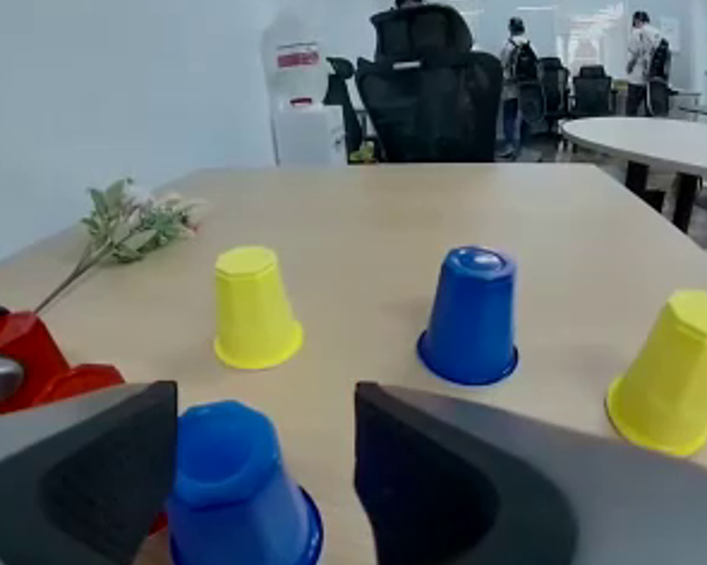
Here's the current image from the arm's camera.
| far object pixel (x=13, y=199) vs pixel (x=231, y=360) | pixel (x=13, y=199) |
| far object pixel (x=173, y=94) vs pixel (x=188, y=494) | pixel (x=173, y=94) |
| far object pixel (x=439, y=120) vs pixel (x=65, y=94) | pixel (x=439, y=120) |
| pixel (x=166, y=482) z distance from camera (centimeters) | 9.0 |
